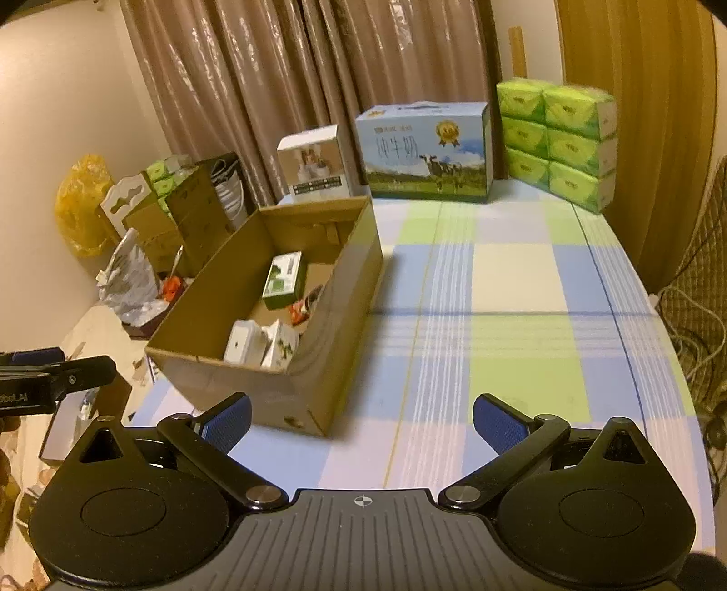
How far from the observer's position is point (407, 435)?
358mm

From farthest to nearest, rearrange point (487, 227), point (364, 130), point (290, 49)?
1. point (290, 49)
2. point (364, 130)
3. point (487, 227)

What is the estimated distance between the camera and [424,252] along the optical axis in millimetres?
594

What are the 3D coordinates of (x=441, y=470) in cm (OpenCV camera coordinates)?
(8.3, 16.0, 31.9)

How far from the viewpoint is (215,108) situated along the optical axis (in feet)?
4.75

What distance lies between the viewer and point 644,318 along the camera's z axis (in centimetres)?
37.6

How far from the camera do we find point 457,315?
1.546 feet

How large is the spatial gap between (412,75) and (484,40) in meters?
0.38

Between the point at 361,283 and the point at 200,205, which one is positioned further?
the point at 200,205

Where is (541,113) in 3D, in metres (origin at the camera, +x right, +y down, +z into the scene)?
(0.374, -0.417, 0.542)

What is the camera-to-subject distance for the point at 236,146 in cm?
156.2

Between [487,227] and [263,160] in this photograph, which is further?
[263,160]

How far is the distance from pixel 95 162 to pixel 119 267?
68.4 cm

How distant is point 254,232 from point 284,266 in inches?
3.22

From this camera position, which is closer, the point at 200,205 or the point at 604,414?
the point at 604,414

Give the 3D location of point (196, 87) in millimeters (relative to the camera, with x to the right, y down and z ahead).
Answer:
(-902, -1250, 1398)

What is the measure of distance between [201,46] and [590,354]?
6.487ft

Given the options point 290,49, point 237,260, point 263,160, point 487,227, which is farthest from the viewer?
point 263,160

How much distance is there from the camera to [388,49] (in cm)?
116.1

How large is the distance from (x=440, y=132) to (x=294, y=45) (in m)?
1.17

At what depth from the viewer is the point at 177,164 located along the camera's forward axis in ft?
4.29

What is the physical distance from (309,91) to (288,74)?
0.446 feet

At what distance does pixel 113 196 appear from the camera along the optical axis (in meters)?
1.19
